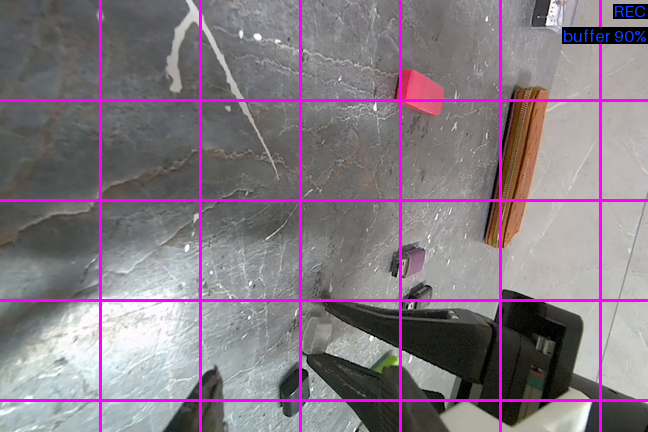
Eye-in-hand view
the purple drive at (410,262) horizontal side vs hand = Right
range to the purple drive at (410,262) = 266 millimeters
